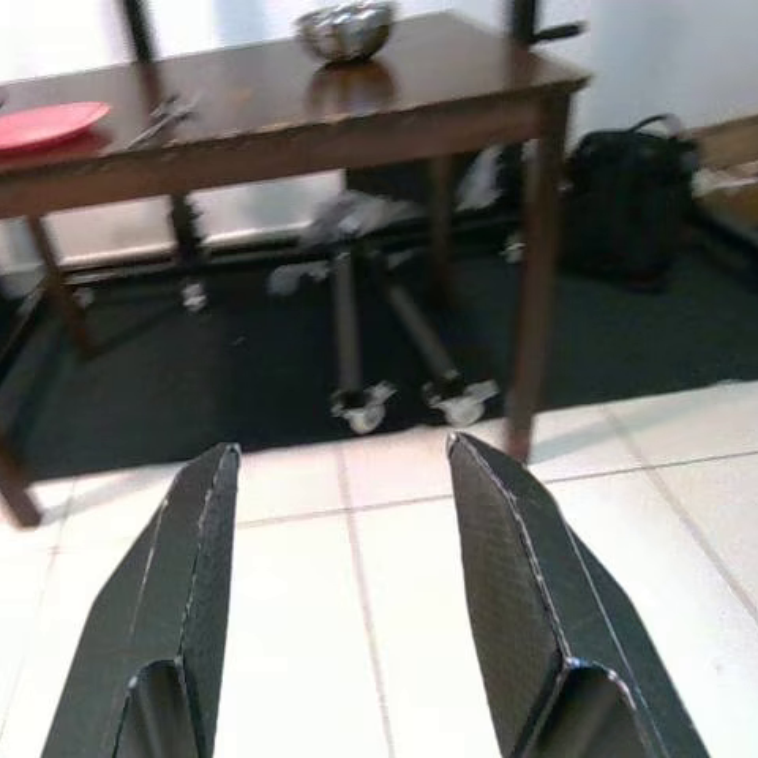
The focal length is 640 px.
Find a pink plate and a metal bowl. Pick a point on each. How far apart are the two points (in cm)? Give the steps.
Pink plate: pixel (37, 127), depth ≈ 86.4 cm
Metal bowl: pixel (346, 29), depth ≈ 93.8 cm
Offset in the image plane ≈ 46.1 cm
Depth offset = 93.8 - 86.4 = 7.4 cm
Total distance = sqrt(offset in the image plane^2 + depth offset^2) = sqrt(46.1^2 + 7.4^2) = 46.7 cm
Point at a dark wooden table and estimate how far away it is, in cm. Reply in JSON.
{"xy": [255, 136], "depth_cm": 74.1}
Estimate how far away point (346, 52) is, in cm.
95.9
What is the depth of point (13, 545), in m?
1.108
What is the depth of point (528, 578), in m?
0.075
